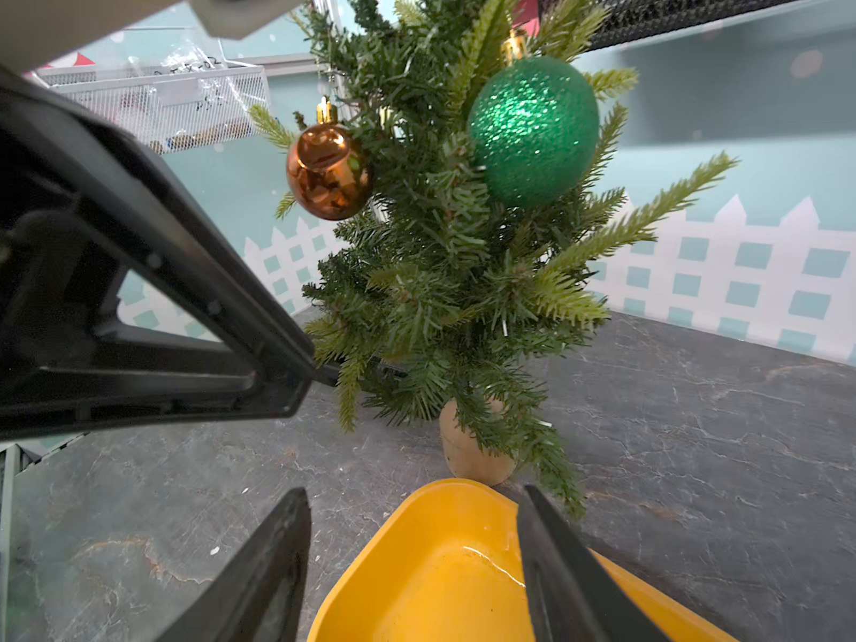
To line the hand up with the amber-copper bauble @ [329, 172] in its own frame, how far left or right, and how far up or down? Left 0.046 metres, then up 0.065 metres
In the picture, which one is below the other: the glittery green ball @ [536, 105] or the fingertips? The fingertips
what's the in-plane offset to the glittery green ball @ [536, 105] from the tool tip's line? Right 0.048 metres, then up 0.092 metres
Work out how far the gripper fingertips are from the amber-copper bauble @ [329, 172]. 0.154 metres
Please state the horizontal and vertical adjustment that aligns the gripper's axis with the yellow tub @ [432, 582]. Right 0.012 metres, then down 0.223 metres
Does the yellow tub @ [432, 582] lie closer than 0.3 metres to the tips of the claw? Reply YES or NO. YES
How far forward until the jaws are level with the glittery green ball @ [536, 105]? 0.105 metres
